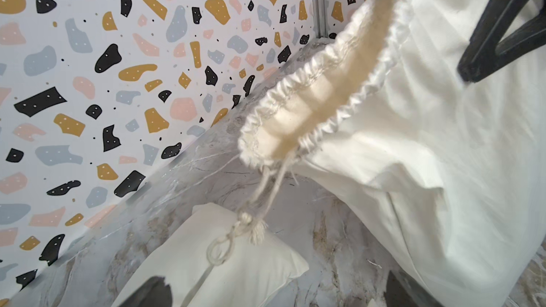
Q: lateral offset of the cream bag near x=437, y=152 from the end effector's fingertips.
About 0.096 m right.
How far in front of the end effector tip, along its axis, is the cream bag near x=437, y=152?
0.069 m forward.
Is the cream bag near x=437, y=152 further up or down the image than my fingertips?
The cream bag near x=437, y=152 is further up in the image.
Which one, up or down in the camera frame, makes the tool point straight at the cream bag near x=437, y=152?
Needs to go up.
